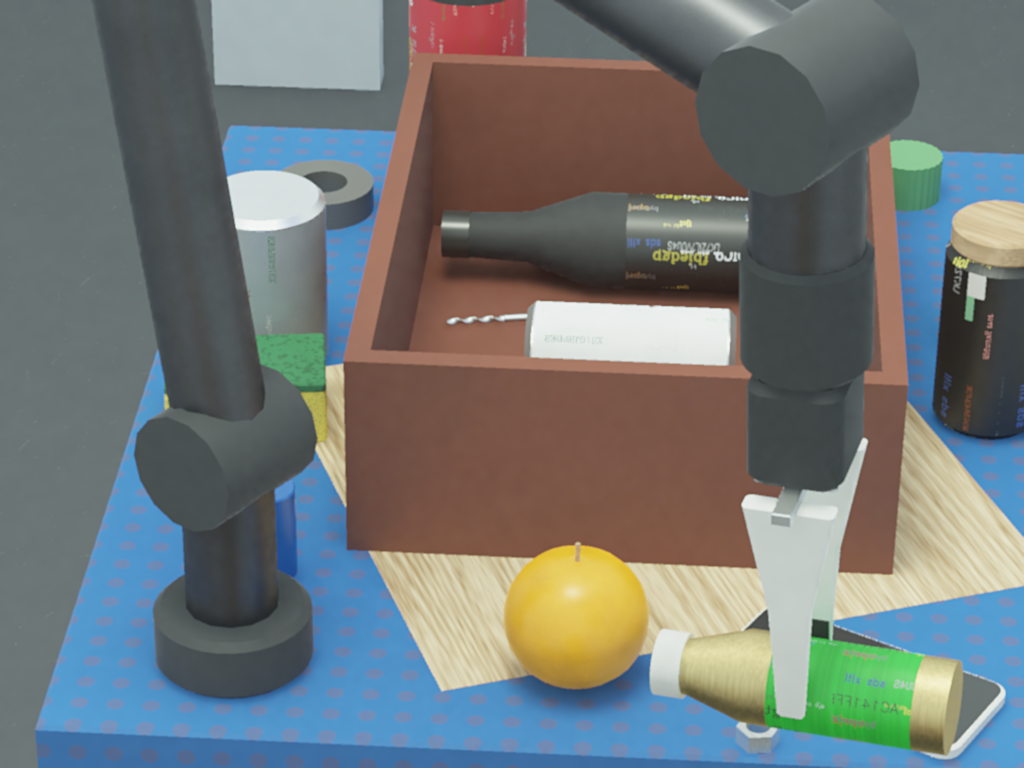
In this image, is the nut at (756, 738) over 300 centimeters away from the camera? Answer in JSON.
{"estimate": false}

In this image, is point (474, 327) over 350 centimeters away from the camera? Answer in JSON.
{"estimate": false}

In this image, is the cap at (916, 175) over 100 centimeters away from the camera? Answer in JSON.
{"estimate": true}

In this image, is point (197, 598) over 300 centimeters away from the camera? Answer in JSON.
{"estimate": false}

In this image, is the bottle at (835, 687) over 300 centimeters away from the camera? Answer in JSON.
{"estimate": false}

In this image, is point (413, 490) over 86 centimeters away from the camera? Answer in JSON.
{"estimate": true}

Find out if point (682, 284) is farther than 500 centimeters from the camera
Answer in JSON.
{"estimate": false}

